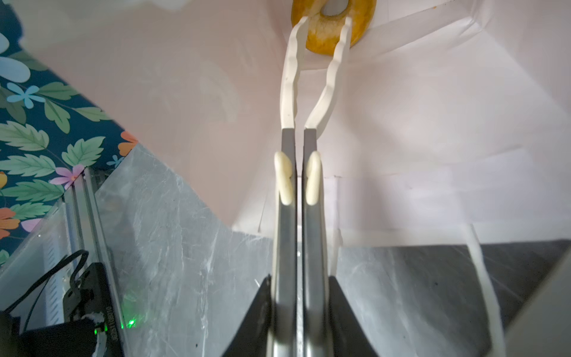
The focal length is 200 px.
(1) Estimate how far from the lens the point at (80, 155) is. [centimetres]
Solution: 40.7 cm
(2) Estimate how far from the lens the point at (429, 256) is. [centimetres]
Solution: 16.7 cm
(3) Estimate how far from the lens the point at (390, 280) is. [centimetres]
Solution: 17.2 cm
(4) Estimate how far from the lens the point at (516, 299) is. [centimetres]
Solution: 14.1 cm
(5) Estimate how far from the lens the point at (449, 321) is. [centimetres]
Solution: 15.0 cm
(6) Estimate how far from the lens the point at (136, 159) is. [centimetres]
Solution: 36.8 cm
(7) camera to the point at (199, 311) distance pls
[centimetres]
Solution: 22.7 cm
